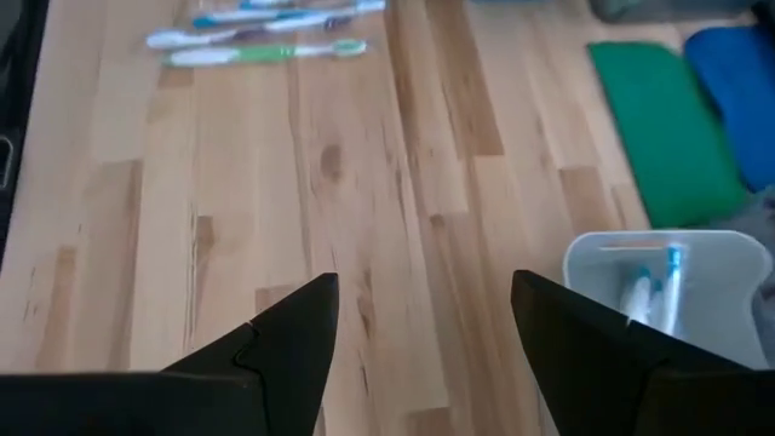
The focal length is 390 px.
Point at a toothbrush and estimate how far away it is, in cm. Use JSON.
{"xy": [211, 56], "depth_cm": 35.9}
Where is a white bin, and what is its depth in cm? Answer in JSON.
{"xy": [728, 268], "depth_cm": 26.4}
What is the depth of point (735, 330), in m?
0.264
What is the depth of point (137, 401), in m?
0.035
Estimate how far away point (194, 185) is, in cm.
32.2
